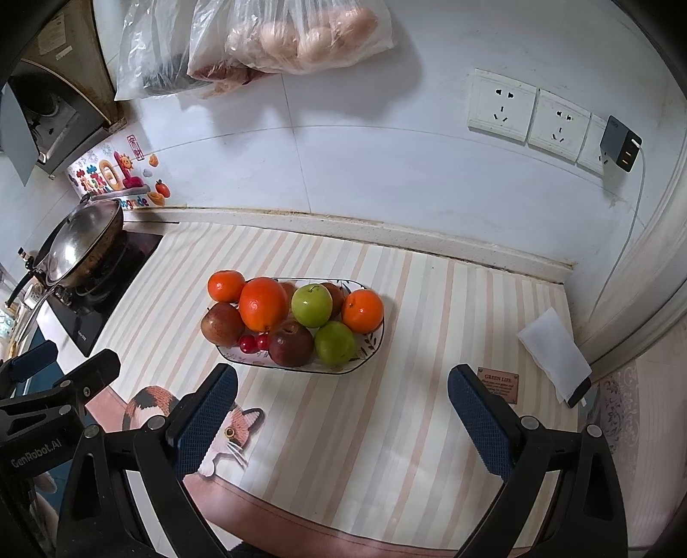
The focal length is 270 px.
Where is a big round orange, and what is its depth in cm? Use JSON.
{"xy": [263, 307], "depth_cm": 36.3}
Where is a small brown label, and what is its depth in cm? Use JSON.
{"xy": [499, 382], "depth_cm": 33.0}
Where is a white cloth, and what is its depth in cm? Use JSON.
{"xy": [547, 340], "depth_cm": 33.7}
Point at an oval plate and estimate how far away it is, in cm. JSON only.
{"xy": [368, 344], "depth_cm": 37.3}
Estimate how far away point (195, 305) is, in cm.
46.6
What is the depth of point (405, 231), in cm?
46.9
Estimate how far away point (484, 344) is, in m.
0.37
